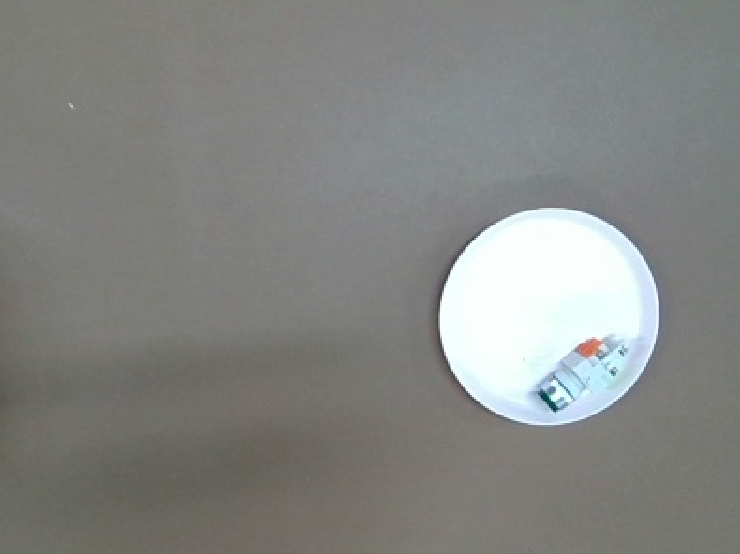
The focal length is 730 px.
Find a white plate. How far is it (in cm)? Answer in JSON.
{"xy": [549, 279], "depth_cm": 61.9}
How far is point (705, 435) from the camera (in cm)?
63.4
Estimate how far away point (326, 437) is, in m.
0.645
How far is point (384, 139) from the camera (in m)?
0.616
